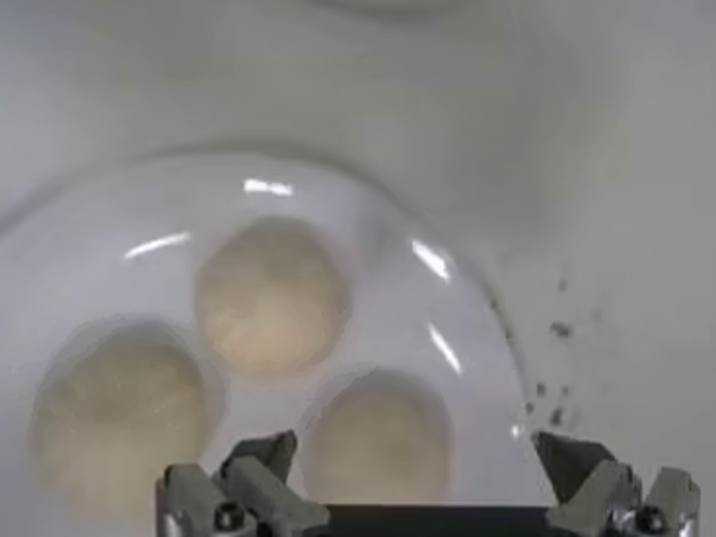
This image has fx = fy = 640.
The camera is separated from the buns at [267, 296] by 34.6 centimetres.
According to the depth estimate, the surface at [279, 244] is 35.1 centimetres from the camera.
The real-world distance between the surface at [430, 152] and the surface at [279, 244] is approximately 10.7 centimetres.
